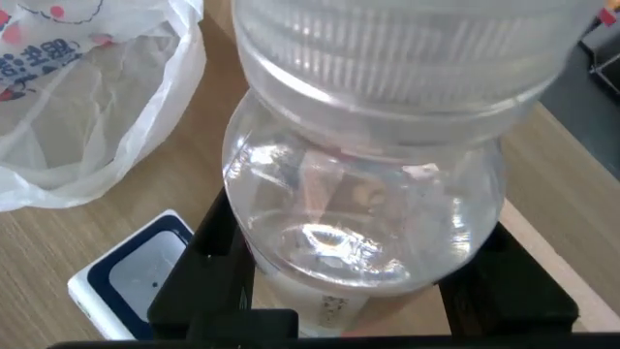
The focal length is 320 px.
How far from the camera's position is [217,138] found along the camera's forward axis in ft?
1.59

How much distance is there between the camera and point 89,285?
286 millimetres

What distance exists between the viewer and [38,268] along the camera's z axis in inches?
12.60

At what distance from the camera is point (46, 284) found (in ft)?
1.04

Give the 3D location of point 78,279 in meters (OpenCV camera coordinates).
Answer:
(-0.210, 0.095, 0.286)

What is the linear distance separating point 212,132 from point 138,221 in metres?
0.17

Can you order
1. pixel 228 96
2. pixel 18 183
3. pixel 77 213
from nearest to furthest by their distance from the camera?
pixel 18 183 < pixel 77 213 < pixel 228 96

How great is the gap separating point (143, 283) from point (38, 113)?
0.843 feet

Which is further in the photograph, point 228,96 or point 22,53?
point 228,96

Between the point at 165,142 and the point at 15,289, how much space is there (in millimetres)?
224

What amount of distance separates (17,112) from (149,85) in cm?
15.0

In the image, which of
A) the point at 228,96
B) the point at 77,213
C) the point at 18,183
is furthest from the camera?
the point at 228,96

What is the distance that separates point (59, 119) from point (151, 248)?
216 millimetres

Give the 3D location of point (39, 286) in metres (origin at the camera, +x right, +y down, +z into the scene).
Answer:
(-0.269, 0.111, 0.314)

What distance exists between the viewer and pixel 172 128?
432mm

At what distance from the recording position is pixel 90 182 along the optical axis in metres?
0.33

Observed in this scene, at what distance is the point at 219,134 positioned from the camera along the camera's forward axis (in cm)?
49.0

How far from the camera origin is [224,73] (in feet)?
1.79

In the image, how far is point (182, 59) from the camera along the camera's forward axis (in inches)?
16.36

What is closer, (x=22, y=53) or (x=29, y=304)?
(x=29, y=304)

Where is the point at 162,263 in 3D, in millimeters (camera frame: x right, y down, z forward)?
(-152, 91, 326)

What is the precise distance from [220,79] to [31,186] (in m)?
0.33

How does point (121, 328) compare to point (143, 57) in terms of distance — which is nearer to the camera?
point (121, 328)
